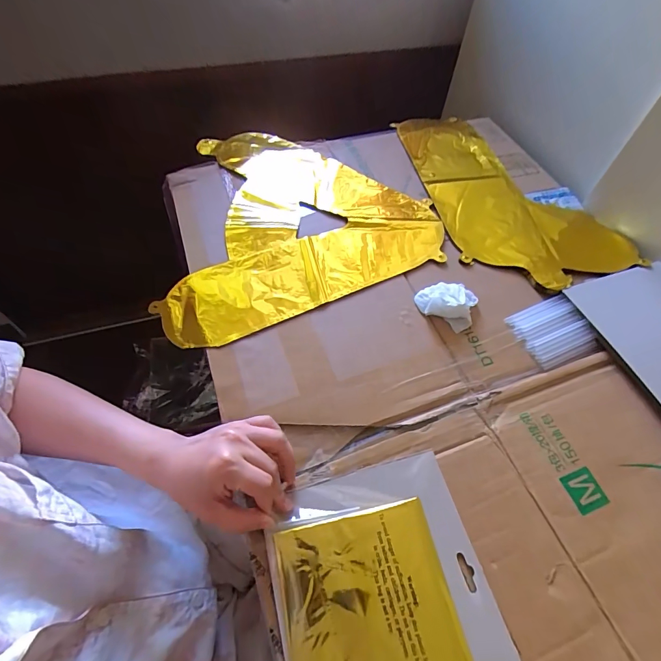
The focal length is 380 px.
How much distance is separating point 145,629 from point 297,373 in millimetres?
264

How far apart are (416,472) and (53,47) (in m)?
0.963

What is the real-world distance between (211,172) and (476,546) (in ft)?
1.924

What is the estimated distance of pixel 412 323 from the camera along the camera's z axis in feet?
1.459

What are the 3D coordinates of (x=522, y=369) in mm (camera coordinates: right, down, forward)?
(211, 42, 418)

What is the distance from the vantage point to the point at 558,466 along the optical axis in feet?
1.179

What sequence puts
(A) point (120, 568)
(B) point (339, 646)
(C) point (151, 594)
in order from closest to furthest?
(B) point (339, 646)
(A) point (120, 568)
(C) point (151, 594)

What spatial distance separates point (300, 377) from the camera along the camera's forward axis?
396 millimetres

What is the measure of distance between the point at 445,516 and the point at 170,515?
1.024 ft

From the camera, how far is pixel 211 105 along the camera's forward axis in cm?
93.6

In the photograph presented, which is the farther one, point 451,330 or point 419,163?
point 419,163

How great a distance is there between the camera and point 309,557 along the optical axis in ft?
1.021

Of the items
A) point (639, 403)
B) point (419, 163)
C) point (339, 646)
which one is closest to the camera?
point (339, 646)

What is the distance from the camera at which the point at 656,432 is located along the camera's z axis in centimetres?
38.5

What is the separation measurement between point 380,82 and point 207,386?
93.9 centimetres

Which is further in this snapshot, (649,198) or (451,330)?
(649,198)

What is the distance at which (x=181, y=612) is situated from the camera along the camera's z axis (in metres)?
0.363

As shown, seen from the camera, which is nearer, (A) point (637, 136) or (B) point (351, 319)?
(B) point (351, 319)

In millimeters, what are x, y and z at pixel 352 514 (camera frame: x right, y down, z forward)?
(19, 158, 326)

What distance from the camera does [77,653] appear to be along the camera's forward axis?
0.278 m

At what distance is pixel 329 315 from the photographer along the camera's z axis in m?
0.441

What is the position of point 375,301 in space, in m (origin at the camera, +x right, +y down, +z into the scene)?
(0.053, -0.034, 0.451)

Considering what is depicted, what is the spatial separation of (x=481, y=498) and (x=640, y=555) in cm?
13.5
